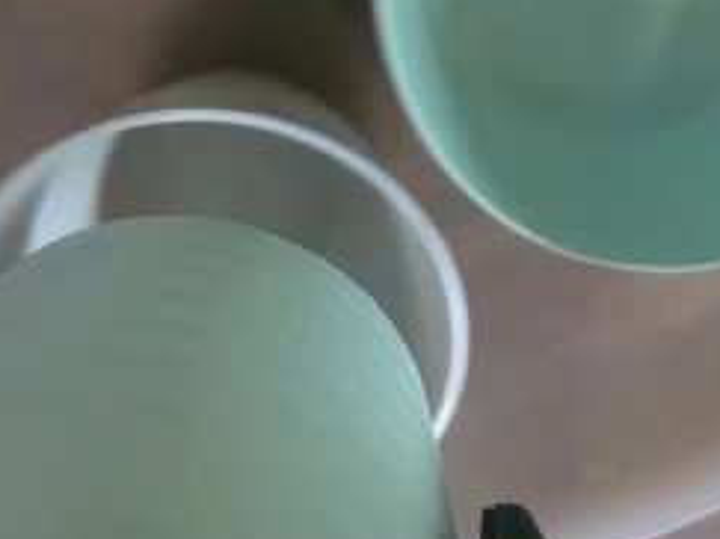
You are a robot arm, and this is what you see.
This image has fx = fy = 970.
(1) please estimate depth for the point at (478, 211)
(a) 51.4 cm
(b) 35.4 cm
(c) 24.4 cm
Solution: c
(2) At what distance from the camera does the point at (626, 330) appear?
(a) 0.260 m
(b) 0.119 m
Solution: a
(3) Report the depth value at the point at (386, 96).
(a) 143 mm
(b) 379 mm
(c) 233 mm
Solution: c
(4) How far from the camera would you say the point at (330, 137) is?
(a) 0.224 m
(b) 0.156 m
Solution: a
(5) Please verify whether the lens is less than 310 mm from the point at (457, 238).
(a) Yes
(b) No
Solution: a
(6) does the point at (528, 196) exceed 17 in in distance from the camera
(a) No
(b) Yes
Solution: a
